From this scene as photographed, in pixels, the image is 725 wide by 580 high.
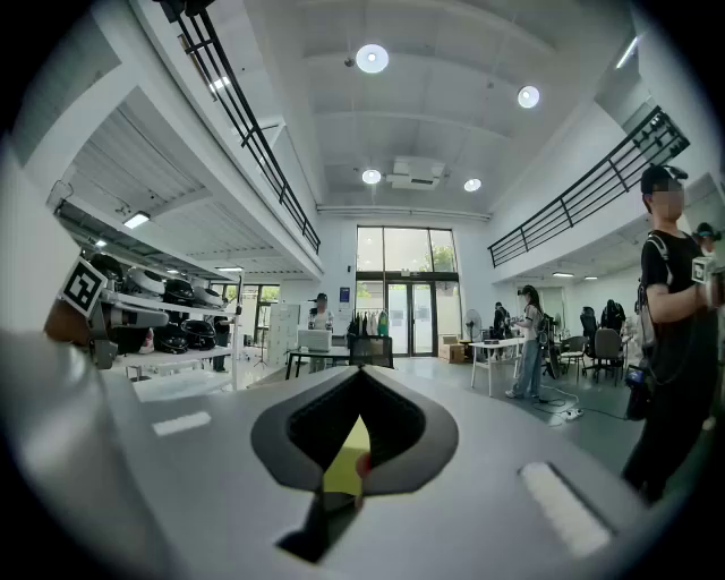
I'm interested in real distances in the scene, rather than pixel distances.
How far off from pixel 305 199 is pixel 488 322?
6608 mm

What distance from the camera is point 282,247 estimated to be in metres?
2.778

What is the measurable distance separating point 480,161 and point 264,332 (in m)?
8.508

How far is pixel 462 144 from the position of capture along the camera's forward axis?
3.595 m

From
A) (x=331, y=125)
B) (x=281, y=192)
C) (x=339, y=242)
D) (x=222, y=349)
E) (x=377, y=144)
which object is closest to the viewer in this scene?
(x=222, y=349)

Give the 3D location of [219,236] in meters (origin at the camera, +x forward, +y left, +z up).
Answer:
(2.714, 2.794, 0.900)

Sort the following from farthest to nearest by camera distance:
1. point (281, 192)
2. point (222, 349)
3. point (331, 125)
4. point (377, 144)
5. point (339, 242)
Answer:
1. point (339, 242)
2. point (377, 144)
3. point (331, 125)
4. point (281, 192)
5. point (222, 349)

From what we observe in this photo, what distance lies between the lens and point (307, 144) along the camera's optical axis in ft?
11.533

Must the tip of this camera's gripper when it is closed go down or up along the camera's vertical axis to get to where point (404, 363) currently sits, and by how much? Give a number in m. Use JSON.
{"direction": "down", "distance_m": 2.083}

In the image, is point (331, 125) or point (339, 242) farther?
point (339, 242)

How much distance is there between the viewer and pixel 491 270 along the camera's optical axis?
5092 mm

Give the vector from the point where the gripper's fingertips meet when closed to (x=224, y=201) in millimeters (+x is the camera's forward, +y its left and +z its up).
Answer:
(1418, 1550, 972)

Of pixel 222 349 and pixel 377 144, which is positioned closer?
pixel 222 349

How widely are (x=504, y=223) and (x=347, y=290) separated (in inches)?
214.50

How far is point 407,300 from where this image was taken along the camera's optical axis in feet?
16.939

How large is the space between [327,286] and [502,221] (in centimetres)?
598.4

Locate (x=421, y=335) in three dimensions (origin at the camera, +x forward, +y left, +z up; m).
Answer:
(4.912, -1.790, -1.618)

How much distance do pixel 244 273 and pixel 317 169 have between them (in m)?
4.156

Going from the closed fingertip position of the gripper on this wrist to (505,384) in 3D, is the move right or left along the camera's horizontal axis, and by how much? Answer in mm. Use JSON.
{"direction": "right", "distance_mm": 2391}

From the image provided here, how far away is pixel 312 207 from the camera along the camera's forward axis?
4.798 m

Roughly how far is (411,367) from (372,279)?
2.754m

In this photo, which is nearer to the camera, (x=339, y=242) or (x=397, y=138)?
(x=397, y=138)

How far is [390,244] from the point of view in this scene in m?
5.590

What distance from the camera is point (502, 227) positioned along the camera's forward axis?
14.863 ft

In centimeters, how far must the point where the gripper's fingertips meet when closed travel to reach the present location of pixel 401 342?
520.5

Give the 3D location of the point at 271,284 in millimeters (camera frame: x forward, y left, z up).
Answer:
(5239, 2992, -83)

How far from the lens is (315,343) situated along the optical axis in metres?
2.088
